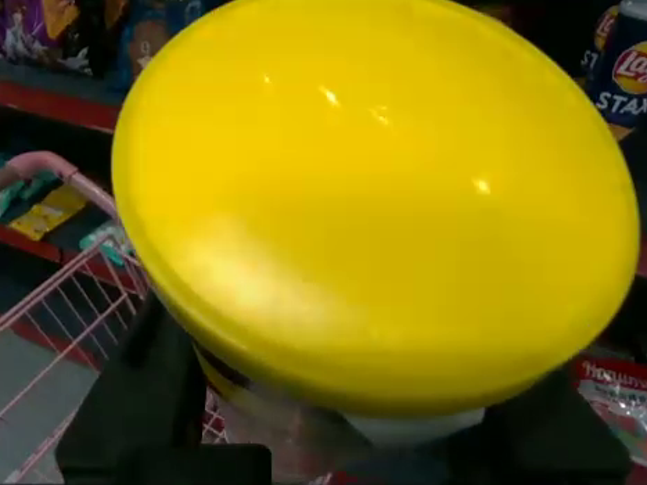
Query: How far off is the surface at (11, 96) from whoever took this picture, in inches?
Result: 29.6
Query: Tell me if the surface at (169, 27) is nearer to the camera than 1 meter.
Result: yes
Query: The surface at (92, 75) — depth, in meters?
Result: 0.761
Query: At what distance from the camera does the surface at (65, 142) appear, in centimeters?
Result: 116.6
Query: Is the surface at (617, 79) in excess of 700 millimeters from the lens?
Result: no
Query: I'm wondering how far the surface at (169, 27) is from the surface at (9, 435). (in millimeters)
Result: 1228
